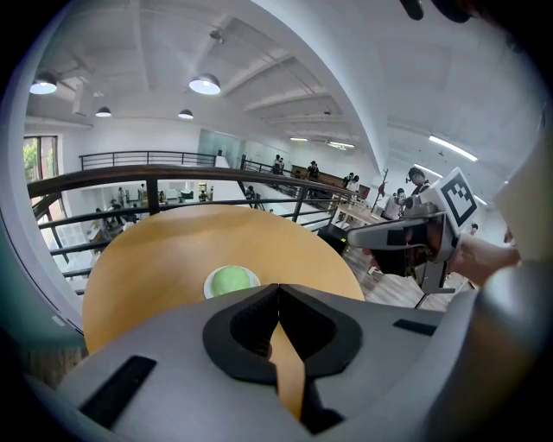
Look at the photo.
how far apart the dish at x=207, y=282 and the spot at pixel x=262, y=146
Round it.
Approx. 654 centimeters.
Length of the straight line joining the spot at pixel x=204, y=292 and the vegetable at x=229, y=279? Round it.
Approx. 7 centimeters.
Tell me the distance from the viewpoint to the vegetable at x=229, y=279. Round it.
Approx. 31 centimeters.
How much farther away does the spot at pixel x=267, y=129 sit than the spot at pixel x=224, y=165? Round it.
Approx. 113 centimeters.
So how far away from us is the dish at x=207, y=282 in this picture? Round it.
Approx. 30 centimeters.
